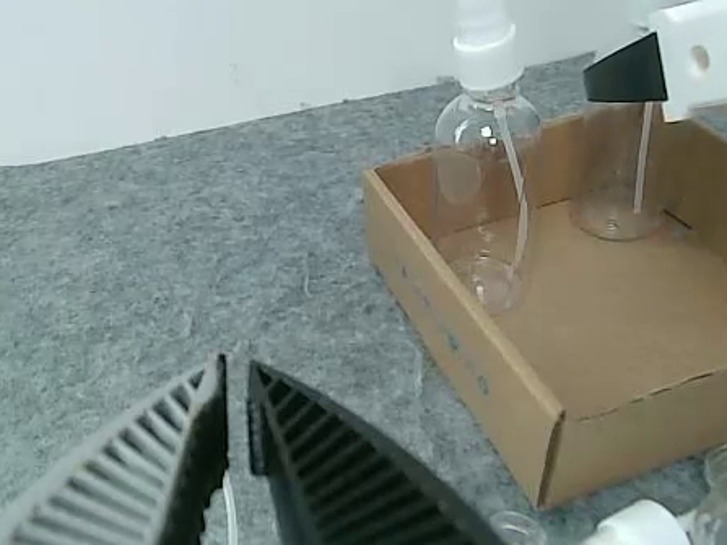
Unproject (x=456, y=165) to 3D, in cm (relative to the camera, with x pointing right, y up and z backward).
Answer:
(3.7, 4.3, -29.7)

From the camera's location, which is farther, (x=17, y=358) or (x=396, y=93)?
(x=396, y=93)

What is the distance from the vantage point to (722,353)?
0.311 metres

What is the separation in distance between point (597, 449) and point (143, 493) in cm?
18.9

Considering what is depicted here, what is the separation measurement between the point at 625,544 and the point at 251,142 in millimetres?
323

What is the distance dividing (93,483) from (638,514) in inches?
7.76

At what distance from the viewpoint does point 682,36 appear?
24.7 centimetres

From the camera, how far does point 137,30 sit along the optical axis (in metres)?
0.428

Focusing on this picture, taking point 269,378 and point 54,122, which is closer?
point 269,378

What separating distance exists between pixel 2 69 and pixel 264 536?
32.1 cm

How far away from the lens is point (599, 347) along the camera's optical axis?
1.042ft

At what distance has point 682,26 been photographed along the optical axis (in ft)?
0.807

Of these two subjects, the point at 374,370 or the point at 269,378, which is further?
the point at 374,370

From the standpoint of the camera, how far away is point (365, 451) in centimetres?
10.1

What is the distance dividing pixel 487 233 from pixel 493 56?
91 mm

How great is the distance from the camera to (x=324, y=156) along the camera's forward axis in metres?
0.448

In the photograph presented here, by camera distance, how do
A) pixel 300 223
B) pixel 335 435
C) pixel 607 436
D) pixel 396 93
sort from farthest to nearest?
pixel 396 93
pixel 300 223
pixel 607 436
pixel 335 435

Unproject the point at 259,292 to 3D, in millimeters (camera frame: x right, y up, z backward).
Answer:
(-51, -10, -355)

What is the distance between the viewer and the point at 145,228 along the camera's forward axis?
1.306 ft

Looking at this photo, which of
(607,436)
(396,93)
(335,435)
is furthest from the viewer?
(396,93)

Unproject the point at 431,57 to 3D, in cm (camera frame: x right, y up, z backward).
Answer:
(4.6, 14.5, -49.8)

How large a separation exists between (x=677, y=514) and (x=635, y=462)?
21 mm

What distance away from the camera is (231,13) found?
17.28 inches
